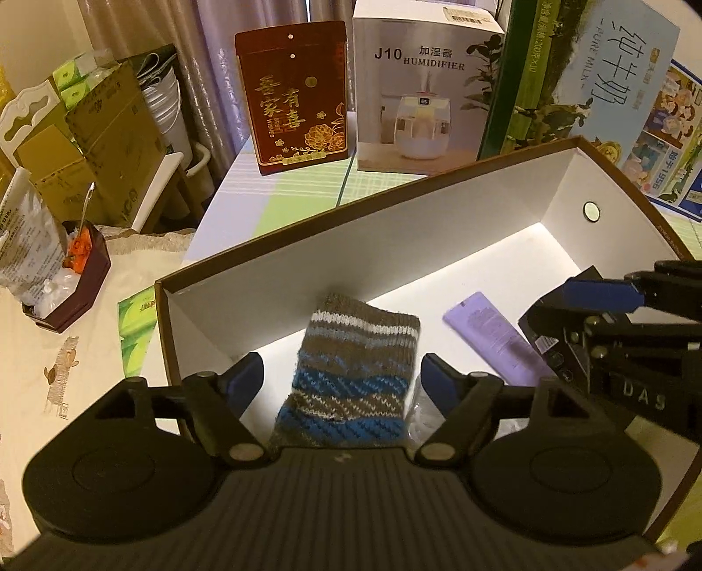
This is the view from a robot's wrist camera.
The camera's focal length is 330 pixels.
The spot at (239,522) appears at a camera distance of 0.04 meters.
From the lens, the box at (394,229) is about 0.20 meters away.
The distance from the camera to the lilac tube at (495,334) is 0.23 meters.
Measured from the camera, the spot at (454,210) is 0.22 meters away.
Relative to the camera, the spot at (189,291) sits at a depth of 0.16 meters.
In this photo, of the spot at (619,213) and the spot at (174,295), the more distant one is the spot at (619,213).
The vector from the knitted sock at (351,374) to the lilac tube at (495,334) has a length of 0.12 meters.
